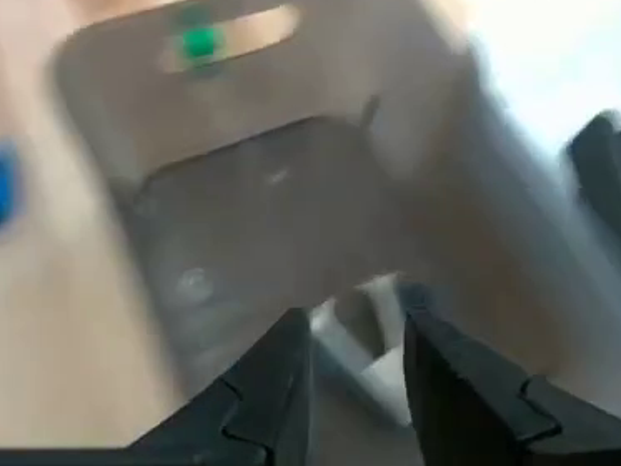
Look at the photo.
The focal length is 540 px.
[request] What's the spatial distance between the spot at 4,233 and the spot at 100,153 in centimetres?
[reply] 7 centimetres
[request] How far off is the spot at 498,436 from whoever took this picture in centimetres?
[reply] 7 centimetres
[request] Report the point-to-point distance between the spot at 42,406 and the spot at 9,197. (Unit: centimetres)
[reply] 9 centimetres
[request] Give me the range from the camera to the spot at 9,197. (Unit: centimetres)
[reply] 24 centimetres
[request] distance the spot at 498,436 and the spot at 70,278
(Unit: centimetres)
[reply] 21 centimetres
